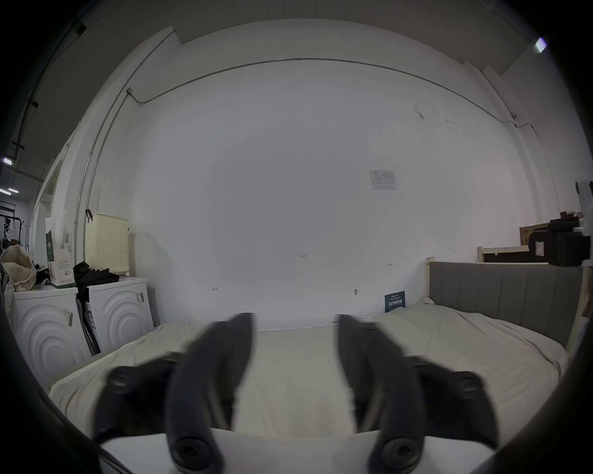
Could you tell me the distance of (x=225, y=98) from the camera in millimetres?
1294

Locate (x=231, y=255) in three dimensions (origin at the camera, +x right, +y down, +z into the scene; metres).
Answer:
(-0.450, 0.121, 1.165)

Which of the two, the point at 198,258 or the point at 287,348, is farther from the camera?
the point at 198,258

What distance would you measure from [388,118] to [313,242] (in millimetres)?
1394

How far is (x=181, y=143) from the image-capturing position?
1.25 metres

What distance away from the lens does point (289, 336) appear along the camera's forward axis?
90.7cm

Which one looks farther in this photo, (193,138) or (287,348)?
(193,138)

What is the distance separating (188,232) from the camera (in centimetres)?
118.3

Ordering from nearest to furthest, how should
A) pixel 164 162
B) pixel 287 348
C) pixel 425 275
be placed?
pixel 287 348 < pixel 425 275 < pixel 164 162

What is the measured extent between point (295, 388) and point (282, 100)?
1958 millimetres

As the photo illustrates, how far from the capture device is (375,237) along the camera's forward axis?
1.17 meters

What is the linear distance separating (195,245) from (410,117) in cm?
231.9

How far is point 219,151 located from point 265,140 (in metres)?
0.38

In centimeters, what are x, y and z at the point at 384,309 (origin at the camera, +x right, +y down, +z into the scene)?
(64.5, 52.8, 111.8)

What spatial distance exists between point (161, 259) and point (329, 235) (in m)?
1.34

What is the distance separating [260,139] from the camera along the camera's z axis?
1.24 m

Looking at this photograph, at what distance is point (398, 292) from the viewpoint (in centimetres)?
112.9

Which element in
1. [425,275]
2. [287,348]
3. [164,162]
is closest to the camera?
[287,348]

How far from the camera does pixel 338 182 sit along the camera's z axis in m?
1.21

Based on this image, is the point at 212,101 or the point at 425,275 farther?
the point at 212,101

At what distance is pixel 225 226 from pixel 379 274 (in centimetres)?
114.7

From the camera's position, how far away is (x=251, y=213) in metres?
1.19

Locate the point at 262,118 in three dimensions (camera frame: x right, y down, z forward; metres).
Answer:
(-0.291, -1.021, 1.262)
